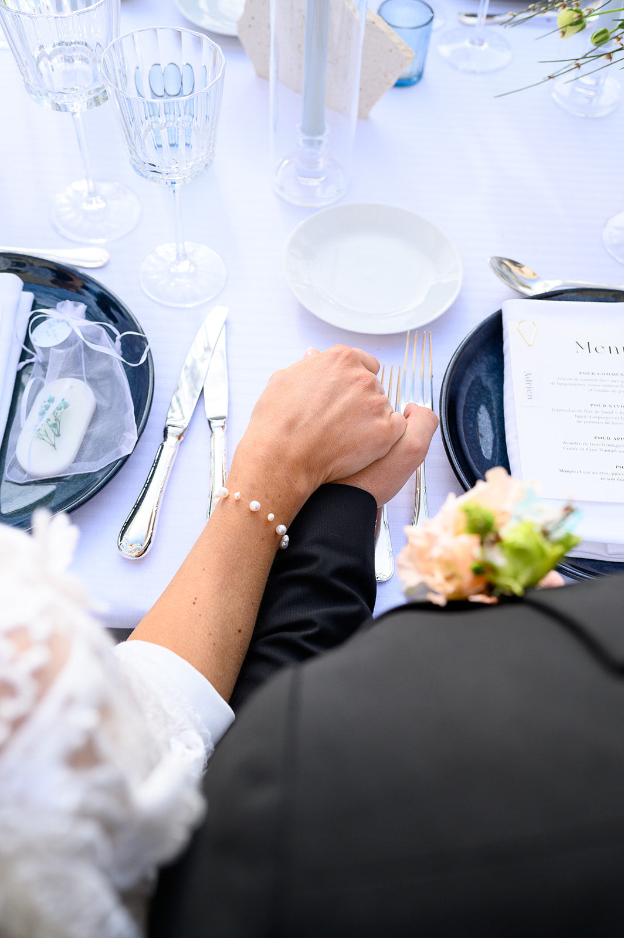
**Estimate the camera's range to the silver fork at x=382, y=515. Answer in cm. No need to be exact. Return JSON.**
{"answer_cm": 66}

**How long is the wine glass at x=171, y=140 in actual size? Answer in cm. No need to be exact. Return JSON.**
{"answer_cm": 23}

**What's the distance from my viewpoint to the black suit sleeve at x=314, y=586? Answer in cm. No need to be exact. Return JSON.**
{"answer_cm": 59}

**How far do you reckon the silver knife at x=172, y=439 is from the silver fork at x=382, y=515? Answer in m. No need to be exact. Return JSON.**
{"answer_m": 0.17}

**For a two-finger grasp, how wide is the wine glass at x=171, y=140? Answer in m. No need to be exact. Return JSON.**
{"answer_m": 0.08}

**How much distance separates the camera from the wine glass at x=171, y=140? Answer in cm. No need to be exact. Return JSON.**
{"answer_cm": 70}

